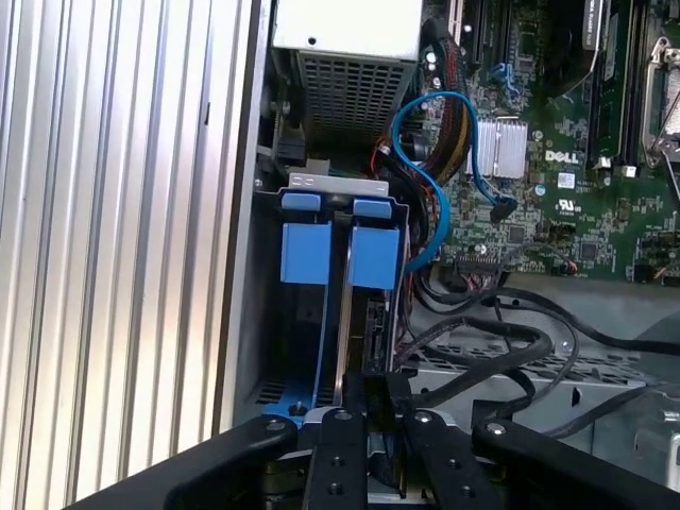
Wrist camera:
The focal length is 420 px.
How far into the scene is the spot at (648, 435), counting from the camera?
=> The camera is 19.5 cm from the spot at (648, 435).
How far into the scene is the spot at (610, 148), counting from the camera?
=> The camera is 29.9 cm from the spot at (610, 148).
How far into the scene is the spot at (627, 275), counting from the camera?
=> The camera is 32.5 cm from the spot at (627, 275).
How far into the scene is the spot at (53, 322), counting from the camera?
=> The camera is 34.1 cm from the spot at (53, 322).
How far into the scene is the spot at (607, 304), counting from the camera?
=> The camera is 33.6 cm from the spot at (607, 304).
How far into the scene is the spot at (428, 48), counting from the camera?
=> The camera is 27.0 cm from the spot at (428, 48).
